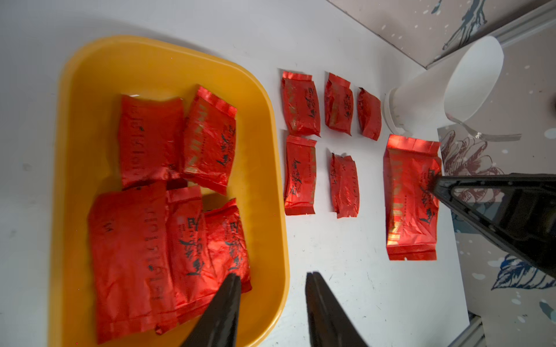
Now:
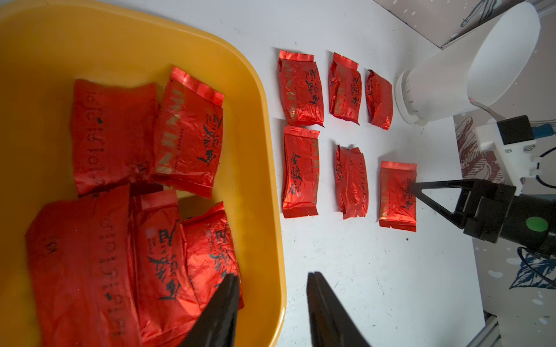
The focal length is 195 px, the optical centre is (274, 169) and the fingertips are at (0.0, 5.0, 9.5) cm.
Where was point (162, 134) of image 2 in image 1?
[190, 140]
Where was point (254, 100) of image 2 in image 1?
[264, 113]
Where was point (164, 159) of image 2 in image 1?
[192, 161]
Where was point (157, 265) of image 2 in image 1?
[186, 247]
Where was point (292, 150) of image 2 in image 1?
[293, 156]
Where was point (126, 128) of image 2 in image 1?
[161, 135]
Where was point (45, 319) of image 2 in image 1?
[101, 285]
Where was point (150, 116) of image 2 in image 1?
[178, 126]
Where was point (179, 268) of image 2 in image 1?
[203, 249]
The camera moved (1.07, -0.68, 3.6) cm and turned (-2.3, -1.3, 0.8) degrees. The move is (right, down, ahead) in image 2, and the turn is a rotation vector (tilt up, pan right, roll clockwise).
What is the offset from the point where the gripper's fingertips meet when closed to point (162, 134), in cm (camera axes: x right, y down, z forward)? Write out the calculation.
Match in image 1: (190, 140)
Lens distortion: small
Without the rotation = (190, 140) rotated by (2.3, 1.3, -0.8) degrees = (194, 133)
Shift in x = 194 - 162 = 32 px
Pixels from centre = 194 - 274 = -80 px
Depth = (focal length × move right - pixels from centre × move ahead) / shift = (195 × 1.07 - (-80) × 3.6) / 32 = (208.65 - (-288)) / 32 = 496.65 / 32 = 15.5 cm
Right of the camera ≈ -8.9 cm
Down from the camera ≈ -2.6 cm
From the fingertips = (right, down, depth) - fingertips = (-8.9, -2.6, 15.5) - (0.0, 5.0, 9.5) = (-8.9, -7.6, 6.0) cm
Between the fingers? no
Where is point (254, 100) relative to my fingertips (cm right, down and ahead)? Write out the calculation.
Match in image 1: (264, 113)
Lens distortion: small
Without the rotation = (264, 113) rotated by (2.3, 1.3, -0.8) degrees = (267, 105)
Shift in x = 267 - 254 = 13 px
Pixels from centre = 267 - 274 = -7 px
Depth = (focal length × move right - pixels from centre × move ahead) / shift = (195 × 1.07 - (-7) × 3.6) / 13 = (208.65 - (-25.2)) / 13 = 233.85 / 13 = 18.0 cm
Right of the camera ≈ -1.8 cm
Down from the camera ≈ -6.0 cm
From the fingertips = (right, down, depth) - fingertips = (-1.8, -6.0, 18.0) - (0.0, 5.0, 9.5) = (-1.8, -11.0, 8.5) cm
Between the fingers? no
